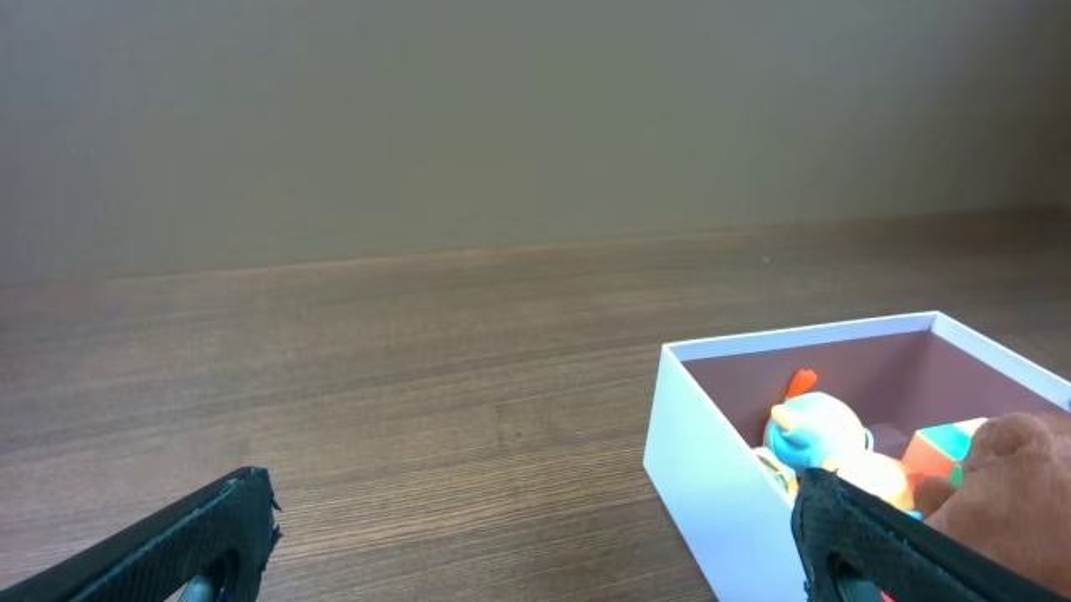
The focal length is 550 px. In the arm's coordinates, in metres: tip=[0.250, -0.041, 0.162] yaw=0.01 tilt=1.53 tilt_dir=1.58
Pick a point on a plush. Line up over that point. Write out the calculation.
Plush: at (1001, 515)
Where the gripper would land: below the image
Error right in the image ~ 0.187 m
Error up in the image ~ 0.081 m
Image right, in the arm's axes = (cos(yaw), sin(yaw)) = (cos(0.01), sin(0.01)) = (1.000, 0.010)
Image up, in the arm's axes = (-sin(yaw), cos(yaw)) = (-0.010, 1.000)
Move = error right * image right + error up * image up = 0.187 * (1.000, 0.010) + 0.081 * (-0.010, 1.000) = (0.186, 0.083) m
Target = tip + move = (0.250, -0.041) + (0.186, 0.083) = (0.436, 0.042) m
Distance to move = sqrt(0.186**2 + 0.083**2) = 0.204 m
Lined up before the move (within 0.02 m)? 0.204 >= 0.02, so no
